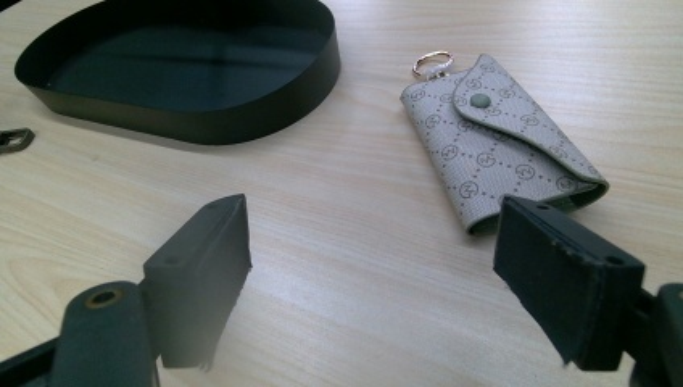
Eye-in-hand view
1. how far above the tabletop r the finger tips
Roughly 6.1 cm
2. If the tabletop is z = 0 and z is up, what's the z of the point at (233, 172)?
Roughly 0.0 cm
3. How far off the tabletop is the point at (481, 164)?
Roughly 2.1 cm
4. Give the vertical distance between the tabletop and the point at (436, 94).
Roughly 2.1 cm
